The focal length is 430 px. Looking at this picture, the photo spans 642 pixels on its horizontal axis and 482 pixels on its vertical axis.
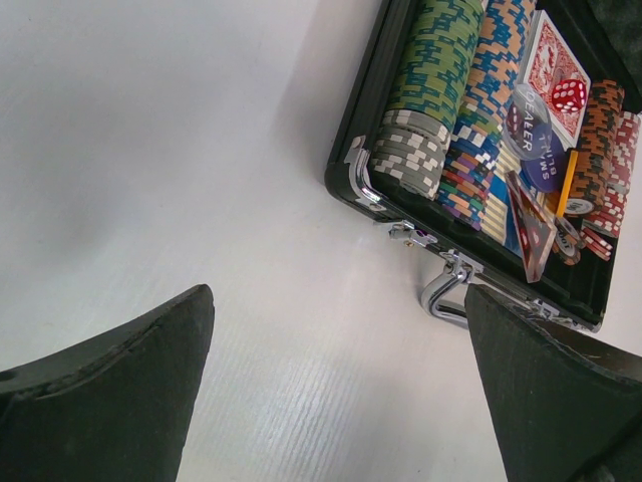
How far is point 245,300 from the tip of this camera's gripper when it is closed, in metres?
0.067

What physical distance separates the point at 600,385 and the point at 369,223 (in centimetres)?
17.8

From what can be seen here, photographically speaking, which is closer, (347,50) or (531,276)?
(347,50)

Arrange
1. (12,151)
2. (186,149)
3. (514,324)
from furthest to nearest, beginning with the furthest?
(186,149) > (12,151) > (514,324)

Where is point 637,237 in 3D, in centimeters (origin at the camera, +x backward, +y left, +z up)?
(-48.9, -37.7, 0.4)

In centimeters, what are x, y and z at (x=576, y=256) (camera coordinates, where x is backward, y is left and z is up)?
(-33.2, -20.4, -1.2)

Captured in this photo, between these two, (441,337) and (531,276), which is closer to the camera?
(531,276)

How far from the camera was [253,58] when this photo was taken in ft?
0.653

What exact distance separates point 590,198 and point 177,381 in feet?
1.072

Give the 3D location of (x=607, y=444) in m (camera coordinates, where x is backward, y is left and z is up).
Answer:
(-0.068, -0.047, -0.034)

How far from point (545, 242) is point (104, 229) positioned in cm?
26.1

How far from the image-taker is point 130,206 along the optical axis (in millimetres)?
172

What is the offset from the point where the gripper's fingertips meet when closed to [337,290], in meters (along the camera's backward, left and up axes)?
(-0.083, -0.003, -0.008)

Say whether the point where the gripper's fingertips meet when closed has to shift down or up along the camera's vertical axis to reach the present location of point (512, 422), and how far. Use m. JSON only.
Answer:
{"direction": "down", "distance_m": 0.029}

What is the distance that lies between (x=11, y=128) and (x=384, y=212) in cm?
15.1

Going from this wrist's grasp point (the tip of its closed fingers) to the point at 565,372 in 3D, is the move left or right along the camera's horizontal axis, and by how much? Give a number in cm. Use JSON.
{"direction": "right", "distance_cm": 4.1}

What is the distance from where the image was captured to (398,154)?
7.82 inches

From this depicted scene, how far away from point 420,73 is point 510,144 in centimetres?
9.9

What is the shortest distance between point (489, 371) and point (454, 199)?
0.117 meters

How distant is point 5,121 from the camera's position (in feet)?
0.489

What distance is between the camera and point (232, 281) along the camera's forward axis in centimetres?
19.7

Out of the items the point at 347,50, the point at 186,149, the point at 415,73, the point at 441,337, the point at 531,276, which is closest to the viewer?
the point at 186,149

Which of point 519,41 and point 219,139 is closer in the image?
point 219,139

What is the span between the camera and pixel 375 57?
0.714 ft

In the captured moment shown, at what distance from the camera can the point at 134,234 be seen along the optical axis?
6.82 inches

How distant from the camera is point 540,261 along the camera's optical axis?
0.272 meters

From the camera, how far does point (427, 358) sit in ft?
0.907
